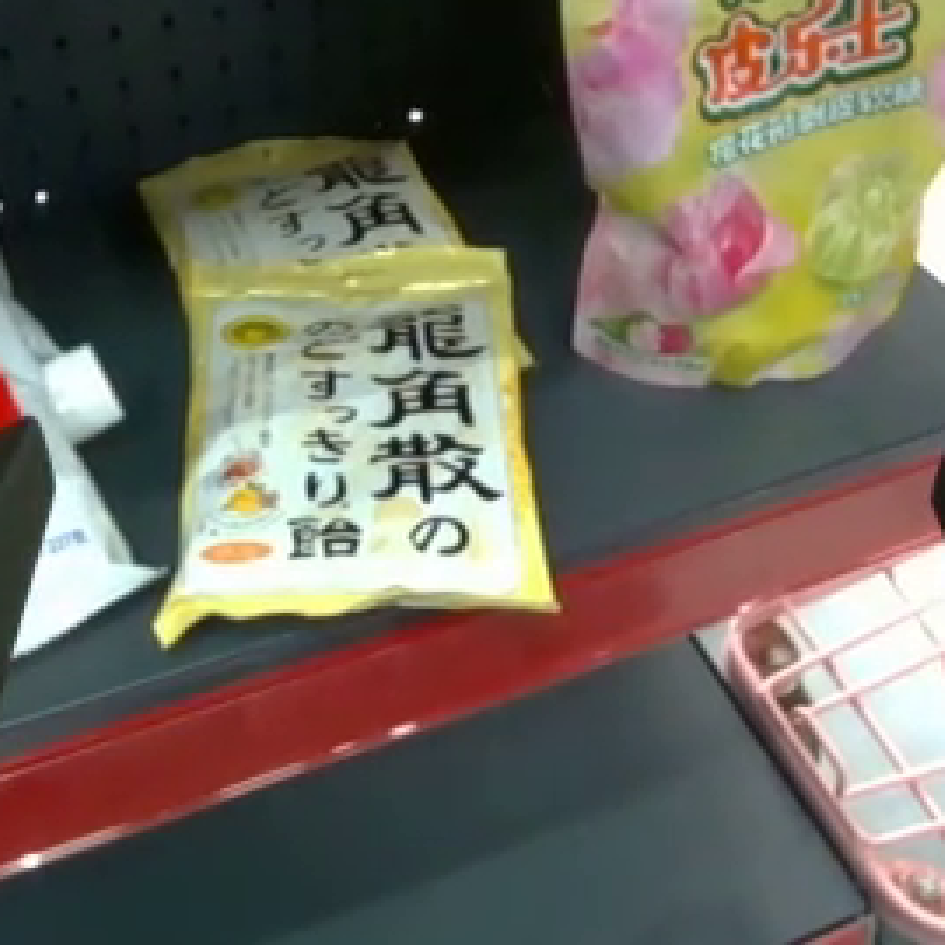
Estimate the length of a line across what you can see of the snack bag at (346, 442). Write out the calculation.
Actual size: about 12.0 cm
Edge pixels: (188, 458), (519, 425)
Size in pixels = sqrt((519 - 188)^2 + (458 - 425)^2) = 333 px
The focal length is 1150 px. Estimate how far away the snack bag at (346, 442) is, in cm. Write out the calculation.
Distance = focal length * actual size / size in pixels = 1150 * 12.0 / 333 = 41.4 cm
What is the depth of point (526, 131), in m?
0.601
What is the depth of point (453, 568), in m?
0.379
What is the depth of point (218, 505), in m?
0.392
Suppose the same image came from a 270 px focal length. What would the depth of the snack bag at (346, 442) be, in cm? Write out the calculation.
Distance = focal length * actual size / size in pixels = 270 * 12.0 / 333 = 9.7 cm
